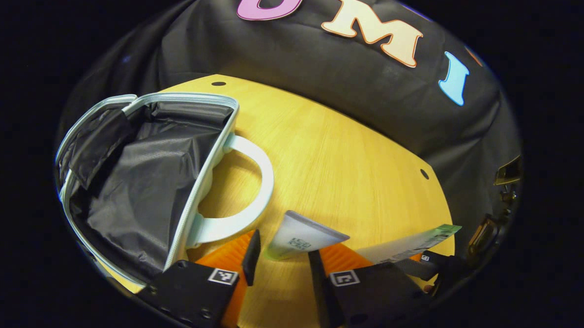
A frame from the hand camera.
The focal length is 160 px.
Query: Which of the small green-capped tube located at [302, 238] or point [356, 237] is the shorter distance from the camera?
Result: the small green-capped tube located at [302, 238]
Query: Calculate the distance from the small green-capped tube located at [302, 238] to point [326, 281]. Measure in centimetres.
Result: 3.5 centimetres
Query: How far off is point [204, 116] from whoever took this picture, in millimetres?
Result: 240 millimetres
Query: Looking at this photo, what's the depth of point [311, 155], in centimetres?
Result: 30.4 centimetres
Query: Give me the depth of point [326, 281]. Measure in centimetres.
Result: 6.3 centimetres
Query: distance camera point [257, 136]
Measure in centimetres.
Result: 29.9 centimetres
